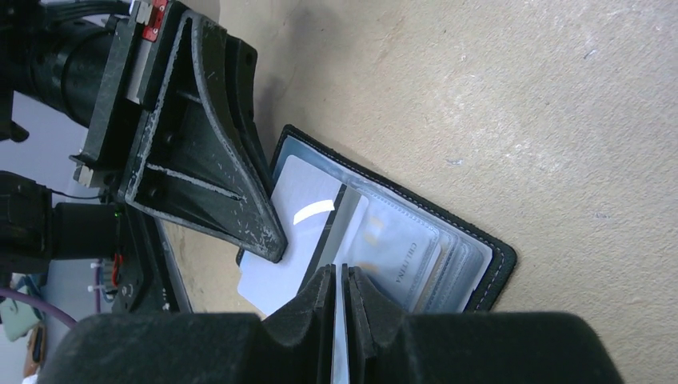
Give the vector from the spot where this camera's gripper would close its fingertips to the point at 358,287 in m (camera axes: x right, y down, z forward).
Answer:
(0.007, -0.006, -0.033)

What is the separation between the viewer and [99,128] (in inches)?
6.45

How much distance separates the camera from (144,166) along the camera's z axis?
0.170 m

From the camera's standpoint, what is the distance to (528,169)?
12.8 centimetres

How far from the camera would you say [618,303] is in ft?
0.352

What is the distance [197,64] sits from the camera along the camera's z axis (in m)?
0.162

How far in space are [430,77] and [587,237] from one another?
0.302 ft

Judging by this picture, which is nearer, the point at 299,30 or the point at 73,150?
the point at 299,30

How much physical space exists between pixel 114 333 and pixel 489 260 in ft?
0.406

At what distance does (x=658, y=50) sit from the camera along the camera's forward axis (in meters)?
0.106

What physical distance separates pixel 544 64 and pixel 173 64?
0.528 ft

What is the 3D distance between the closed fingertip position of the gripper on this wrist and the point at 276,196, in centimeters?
6.6

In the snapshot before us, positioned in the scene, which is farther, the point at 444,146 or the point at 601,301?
the point at 444,146

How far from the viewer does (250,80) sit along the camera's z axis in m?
0.207

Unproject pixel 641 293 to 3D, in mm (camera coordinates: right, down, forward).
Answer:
(90, 29, 104)

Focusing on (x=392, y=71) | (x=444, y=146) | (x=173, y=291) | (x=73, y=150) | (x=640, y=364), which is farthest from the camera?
(x=73, y=150)

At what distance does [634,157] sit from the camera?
4.24 inches

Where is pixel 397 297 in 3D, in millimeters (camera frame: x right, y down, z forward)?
(21, 40, 139)

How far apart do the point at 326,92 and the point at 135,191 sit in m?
0.116

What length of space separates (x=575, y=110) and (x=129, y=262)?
0.412 metres

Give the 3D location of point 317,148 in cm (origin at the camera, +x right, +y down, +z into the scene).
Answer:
(-1.5, -2.7, 19.6)

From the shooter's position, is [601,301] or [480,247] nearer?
[601,301]

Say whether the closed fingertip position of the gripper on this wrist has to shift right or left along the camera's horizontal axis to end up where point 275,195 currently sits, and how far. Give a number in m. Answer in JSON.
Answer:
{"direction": "left", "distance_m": 0.036}

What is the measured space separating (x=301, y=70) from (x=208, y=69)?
71 millimetres

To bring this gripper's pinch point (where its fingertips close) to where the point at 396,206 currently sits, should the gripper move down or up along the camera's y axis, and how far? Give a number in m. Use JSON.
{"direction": "up", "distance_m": 0.032}

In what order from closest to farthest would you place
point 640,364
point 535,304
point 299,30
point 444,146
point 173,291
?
point 640,364 → point 535,304 → point 444,146 → point 299,30 → point 173,291

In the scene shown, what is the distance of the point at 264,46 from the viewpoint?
0.257 meters
